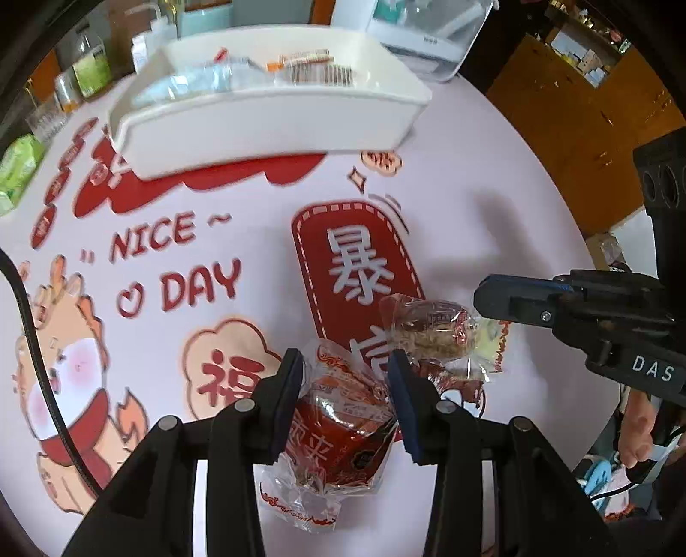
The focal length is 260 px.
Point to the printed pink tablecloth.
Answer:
(240, 326)

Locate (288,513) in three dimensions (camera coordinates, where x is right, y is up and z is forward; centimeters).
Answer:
(-2.8, -11.9, 10.1)

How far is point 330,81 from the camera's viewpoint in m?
0.214

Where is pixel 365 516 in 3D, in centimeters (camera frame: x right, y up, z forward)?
(1.9, -17.5, 14.8)

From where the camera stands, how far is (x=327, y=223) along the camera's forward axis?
8.83 inches

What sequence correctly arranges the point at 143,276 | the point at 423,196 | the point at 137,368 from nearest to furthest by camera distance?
the point at 137,368, the point at 143,276, the point at 423,196

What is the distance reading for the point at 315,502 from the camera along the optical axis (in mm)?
102

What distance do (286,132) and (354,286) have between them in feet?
0.509

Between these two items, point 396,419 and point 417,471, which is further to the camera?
point 417,471

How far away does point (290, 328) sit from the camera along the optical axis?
0.188 metres

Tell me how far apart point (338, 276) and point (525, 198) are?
0.337 m

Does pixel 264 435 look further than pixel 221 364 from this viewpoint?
No

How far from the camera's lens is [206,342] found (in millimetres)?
171

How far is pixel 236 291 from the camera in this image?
189 millimetres

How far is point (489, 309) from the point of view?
11.7cm

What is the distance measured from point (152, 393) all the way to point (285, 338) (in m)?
0.114

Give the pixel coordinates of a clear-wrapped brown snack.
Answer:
[433, 326]

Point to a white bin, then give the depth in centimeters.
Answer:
(266, 129), 19.8 centimeters

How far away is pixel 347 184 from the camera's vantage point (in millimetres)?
244

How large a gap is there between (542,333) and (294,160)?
0.336m
